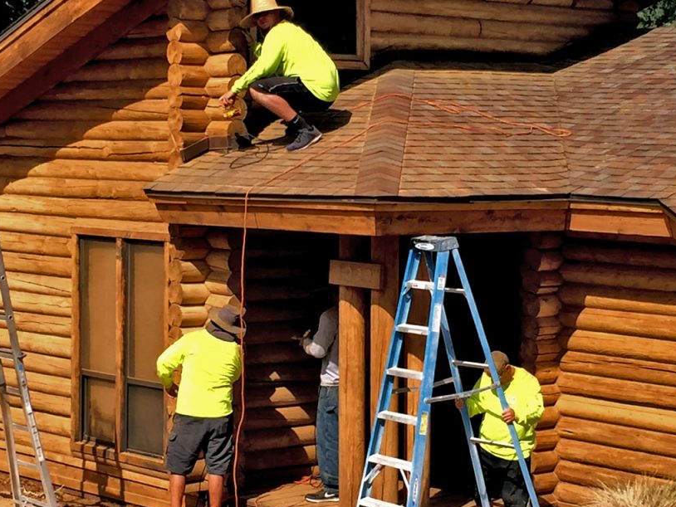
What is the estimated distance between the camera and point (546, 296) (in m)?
10.9

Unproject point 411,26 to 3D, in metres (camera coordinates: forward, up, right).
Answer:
(12.54, 2.27, 0.74)

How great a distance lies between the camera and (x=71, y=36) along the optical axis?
12020mm

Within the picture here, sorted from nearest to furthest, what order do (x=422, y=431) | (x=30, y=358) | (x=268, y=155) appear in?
1. (x=422, y=431)
2. (x=268, y=155)
3. (x=30, y=358)

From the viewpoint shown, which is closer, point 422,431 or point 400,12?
point 422,431

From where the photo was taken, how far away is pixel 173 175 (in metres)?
11.1

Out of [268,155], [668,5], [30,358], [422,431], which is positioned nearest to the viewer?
[422,431]

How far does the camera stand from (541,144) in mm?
11338

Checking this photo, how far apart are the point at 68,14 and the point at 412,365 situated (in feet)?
15.4

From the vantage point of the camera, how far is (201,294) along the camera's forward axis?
36.8 feet

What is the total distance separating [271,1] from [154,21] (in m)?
1.36

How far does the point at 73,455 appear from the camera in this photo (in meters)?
12.5

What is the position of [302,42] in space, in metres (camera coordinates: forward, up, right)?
(11.07, 1.86, -0.31)

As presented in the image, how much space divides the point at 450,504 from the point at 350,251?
101 inches

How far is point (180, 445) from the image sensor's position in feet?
34.8

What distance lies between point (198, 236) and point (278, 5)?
2334 millimetres

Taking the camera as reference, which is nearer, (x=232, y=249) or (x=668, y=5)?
(x=232, y=249)

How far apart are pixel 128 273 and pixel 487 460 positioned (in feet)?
12.9

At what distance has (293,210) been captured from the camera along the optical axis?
999 centimetres

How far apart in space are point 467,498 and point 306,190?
10.8ft

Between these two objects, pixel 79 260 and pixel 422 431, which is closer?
pixel 422 431

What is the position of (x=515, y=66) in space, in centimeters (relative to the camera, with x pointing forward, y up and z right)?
(1306, 195, 185)

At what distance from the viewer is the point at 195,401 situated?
1054cm
